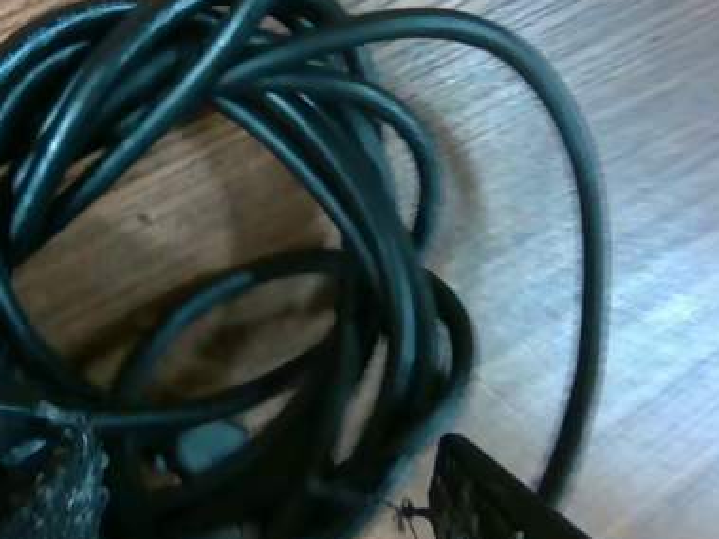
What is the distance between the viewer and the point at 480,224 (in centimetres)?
16.2

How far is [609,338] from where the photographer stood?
184 mm

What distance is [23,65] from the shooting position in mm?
99

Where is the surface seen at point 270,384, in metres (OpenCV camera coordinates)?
(-0.020, 0.026, 0.138)

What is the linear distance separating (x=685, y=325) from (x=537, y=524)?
146mm

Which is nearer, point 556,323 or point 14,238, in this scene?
point 14,238

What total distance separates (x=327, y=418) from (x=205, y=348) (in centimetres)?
3.5

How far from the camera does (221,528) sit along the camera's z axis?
0.376 feet

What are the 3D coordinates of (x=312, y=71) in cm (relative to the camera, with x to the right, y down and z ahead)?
(-0.9, -3.8, 11.7)

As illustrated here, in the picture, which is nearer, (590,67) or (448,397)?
(448,397)

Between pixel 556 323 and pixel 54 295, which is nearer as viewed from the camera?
pixel 54 295

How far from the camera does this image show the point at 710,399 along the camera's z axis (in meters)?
0.20

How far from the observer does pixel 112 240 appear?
0.416 feet

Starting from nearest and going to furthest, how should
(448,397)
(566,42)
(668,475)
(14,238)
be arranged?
1. (14,238)
2. (448,397)
3. (566,42)
4. (668,475)

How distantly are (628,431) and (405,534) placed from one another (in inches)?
2.91

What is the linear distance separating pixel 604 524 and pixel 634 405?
0.04 meters

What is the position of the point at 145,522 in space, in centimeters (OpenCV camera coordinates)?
(-3.9, 4.6, 11.0)

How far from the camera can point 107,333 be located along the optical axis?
0.423 ft

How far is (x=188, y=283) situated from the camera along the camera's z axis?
13.5 centimetres

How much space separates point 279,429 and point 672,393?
13.0 centimetres

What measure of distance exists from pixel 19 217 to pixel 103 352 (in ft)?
0.13

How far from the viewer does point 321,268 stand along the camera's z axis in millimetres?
142

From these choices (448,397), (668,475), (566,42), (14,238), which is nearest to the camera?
(14,238)
